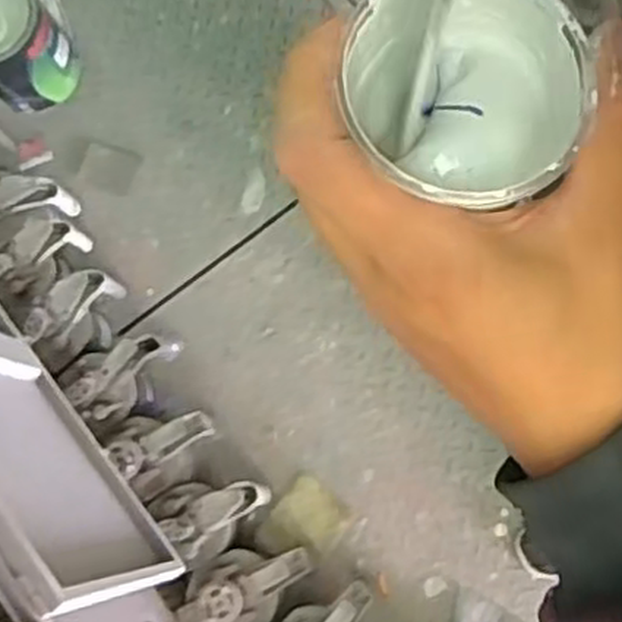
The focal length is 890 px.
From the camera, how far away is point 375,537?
133.1cm

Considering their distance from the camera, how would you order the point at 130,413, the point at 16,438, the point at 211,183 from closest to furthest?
the point at 16,438 < the point at 130,413 < the point at 211,183

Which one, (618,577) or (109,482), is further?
(109,482)

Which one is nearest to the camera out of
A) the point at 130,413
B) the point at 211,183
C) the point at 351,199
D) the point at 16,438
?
the point at 351,199

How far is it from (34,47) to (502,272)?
1327 mm

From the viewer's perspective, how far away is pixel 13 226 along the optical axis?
53.29 inches

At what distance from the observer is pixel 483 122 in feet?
0.88

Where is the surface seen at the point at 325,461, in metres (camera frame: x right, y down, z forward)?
(0.028, 0.225, 1.377)

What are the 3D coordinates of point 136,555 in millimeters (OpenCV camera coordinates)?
(-177, 254, 998)

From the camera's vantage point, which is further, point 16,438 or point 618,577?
point 16,438

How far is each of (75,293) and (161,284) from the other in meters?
0.15

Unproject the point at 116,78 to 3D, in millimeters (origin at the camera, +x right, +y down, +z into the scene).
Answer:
(-319, -392, 1521)

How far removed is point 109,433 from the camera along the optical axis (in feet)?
4.18

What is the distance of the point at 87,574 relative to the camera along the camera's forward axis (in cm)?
91.5

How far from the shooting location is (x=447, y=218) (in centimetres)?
24.1

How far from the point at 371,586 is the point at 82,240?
667 millimetres

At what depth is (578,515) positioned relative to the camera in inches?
9.68

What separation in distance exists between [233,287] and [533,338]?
3.902ft

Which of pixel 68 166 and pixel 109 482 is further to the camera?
pixel 68 166

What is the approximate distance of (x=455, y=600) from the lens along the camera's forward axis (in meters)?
1.29

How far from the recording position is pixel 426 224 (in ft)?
0.79

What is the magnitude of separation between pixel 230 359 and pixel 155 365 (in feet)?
0.36

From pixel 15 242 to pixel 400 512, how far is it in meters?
0.69
